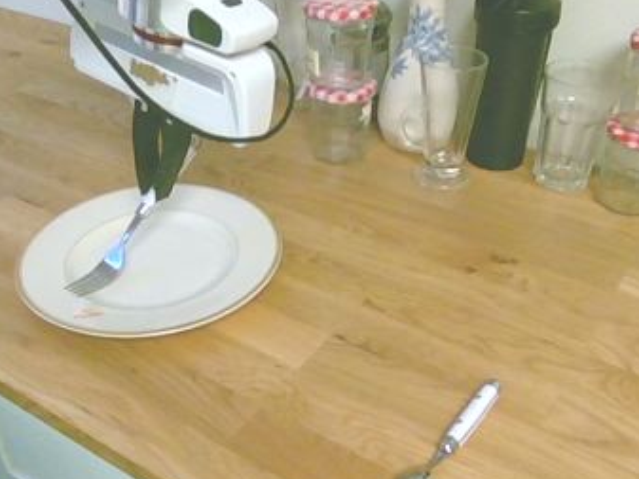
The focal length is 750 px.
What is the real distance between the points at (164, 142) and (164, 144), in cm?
0.2
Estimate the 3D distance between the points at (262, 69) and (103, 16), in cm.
15.1
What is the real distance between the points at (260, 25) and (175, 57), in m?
0.08
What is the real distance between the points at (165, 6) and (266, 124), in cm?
12.0
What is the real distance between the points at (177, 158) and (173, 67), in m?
0.09
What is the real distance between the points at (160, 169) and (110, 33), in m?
0.12
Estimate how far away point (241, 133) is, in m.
0.61
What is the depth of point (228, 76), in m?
0.59
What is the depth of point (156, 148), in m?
0.69
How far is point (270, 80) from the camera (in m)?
0.61
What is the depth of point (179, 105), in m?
0.63
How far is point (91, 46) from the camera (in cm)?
65.3
